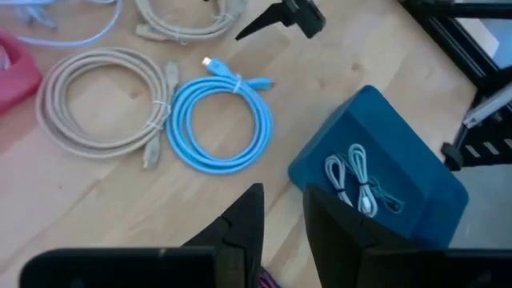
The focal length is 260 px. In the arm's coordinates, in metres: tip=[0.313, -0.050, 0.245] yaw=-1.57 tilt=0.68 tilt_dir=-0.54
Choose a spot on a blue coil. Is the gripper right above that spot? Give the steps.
Blue coil: at (224, 124)
Spot straight below the gripper: (192, 201)
Offset right in the picture ≈ 0.040 m
Offset up in the picture ≈ 0.110 m
Picture right, in the arm's axes = (cos(yaw), sin(yaw)) = (cos(-1.57), sin(-1.57)) = (0.001, -1.000)
Picture up, in the arm's axes = (-sin(yaw), cos(yaw)) = (1.000, 0.001)
Move = offset right × picture right + offset up × picture up = 0.040 × (0.001, -1.000) + 0.110 × (1.000, 0.001) = (0.110, -0.040) m
Target = tip + move = (0.313, -0.050) + (0.110, -0.040) = (0.423, -0.090) m
Length of the move = √(0.110² + (-0.040)²) = 0.117 m
Lined up (within 0.02 m)? 0.117 ≥ 0.02, so no
